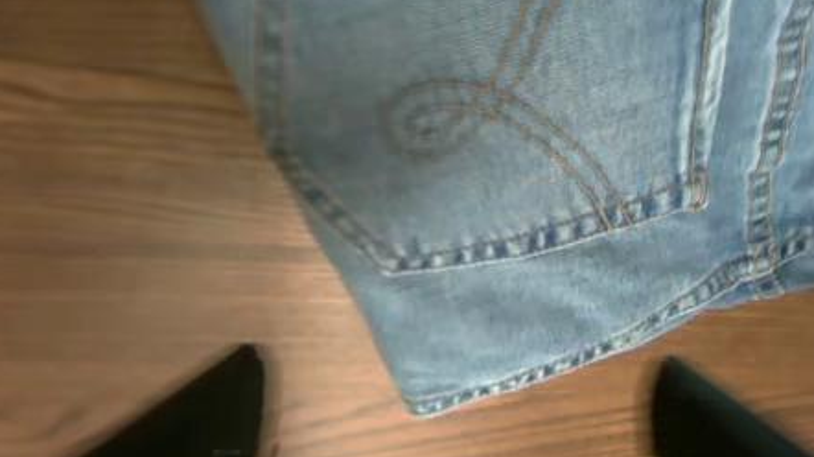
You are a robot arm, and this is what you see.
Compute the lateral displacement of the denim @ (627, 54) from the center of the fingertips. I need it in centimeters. 6.3 right
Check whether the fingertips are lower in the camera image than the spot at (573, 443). no
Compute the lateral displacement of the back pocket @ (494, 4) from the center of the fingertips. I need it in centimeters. 1.1 right
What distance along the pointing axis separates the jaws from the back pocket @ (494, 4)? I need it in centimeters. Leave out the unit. 14.6
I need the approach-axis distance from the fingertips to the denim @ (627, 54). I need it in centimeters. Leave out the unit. 15.6
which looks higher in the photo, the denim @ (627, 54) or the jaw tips the denim @ (627, 54)
